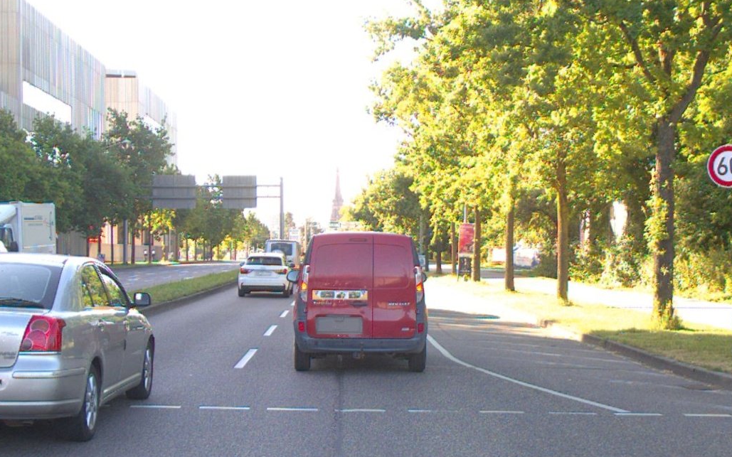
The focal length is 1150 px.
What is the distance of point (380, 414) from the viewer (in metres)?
11.2

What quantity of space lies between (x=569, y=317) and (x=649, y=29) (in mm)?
6851

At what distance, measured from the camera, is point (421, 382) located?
1404 centimetres

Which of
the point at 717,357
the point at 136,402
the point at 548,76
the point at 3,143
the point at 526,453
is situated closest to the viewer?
the point at 526,453

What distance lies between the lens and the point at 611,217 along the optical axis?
5444cm

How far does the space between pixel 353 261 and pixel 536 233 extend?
59145 mm

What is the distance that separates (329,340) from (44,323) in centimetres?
636

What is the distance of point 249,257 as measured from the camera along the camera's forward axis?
38021mm

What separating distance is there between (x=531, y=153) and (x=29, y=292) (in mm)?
21799

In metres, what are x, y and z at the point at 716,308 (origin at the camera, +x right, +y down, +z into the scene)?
(8.83, 1.92, 28.95)

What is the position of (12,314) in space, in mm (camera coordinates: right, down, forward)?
(-2523, 584, 8181)

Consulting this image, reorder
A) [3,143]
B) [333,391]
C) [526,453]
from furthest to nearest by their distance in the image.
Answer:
1. [3,143]
2. [333,391]
3. [526,453]

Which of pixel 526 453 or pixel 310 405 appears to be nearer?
pixel 526 453

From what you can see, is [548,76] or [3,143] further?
[3,143]

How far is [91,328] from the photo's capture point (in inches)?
358

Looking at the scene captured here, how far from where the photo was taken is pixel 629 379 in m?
14.8

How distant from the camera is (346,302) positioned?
1422 centimetres

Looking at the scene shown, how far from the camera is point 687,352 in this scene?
17512 mm

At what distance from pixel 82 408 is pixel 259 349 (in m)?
9.62

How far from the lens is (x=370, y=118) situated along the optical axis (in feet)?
173

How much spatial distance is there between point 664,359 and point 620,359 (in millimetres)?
1318

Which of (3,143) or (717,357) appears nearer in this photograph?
(717,357)

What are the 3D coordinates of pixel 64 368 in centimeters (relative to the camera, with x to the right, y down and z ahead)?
(-218, 97, 827)
